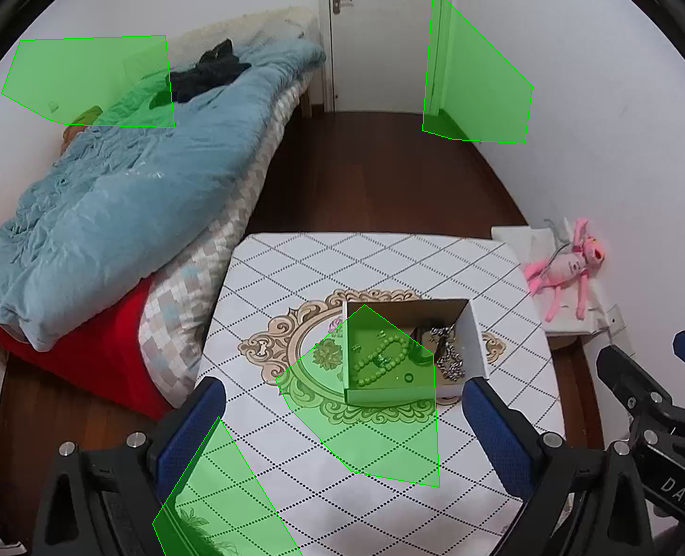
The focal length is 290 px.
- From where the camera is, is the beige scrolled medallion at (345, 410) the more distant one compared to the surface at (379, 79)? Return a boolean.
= false
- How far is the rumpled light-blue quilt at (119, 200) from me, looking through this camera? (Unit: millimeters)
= 388
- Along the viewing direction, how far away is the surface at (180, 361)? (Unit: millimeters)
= 398
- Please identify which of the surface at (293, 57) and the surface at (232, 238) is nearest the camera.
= surface at (232, 238)
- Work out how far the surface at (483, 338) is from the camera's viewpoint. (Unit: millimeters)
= 407
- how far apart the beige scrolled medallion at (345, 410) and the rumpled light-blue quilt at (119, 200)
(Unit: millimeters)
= 513
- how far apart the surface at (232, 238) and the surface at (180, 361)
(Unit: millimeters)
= 282
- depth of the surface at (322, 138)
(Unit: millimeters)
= 1721
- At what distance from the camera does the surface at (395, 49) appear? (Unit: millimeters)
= 1583
